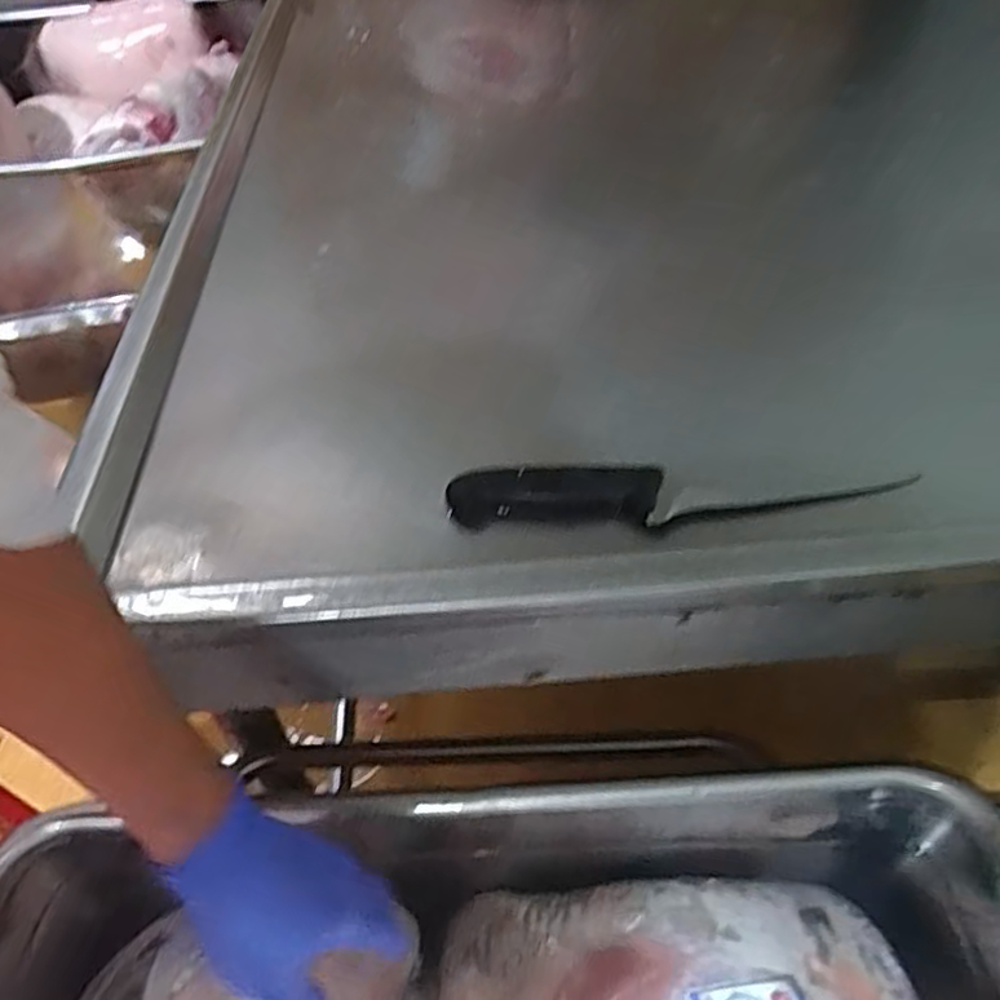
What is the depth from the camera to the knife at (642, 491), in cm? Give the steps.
Opposite edges: (447, 485), (912, 485)
True size across the view ≈ 29.1 cm
Size in the image = 912 - 447 = 465 px
Focal length ≈ 800 px
Depth = focal length × true size / size in the image = 800 × 29.1 / 465 = 50.1 cm
